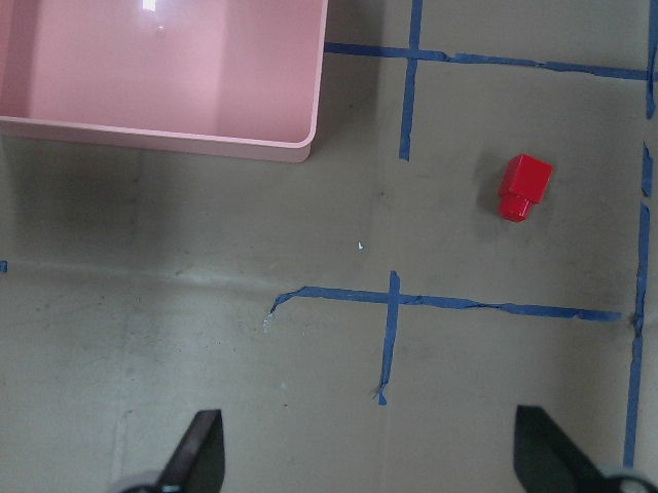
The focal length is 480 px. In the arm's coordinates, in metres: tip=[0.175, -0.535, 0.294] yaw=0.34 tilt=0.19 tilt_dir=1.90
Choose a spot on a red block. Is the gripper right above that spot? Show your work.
Red block: pixel (524, 185)
Spot straight below the gripper: (345, 336)
Gap right in the image ≈ 0.165 m
Gap up in the image ≈ 0.136 m
Image right, in the arm's axes = (cos(yaw), sin(yaw)) = (cos(0.34), sin(0.34)) = (0.943, 0.333)
Image up, in the arm's axes = (-sin(yaw), cos(yaw)) = (-0.333, 0.943)
Move = gap right × image right + gap up × image up = 0.165 × (0.943, 0.333) + 0.136 × (-0.333, 0.943) = (0.110, 0.183) m
New position = tip + move = (0.175, -0.535) + (0.110, 0.183) = (0.285, -0.352) m
Distance to move = √(0.110² + 0.183²) = 0.214 m
Lined up (within 0.02 m)? 0.214 ≥ 0.02, so no
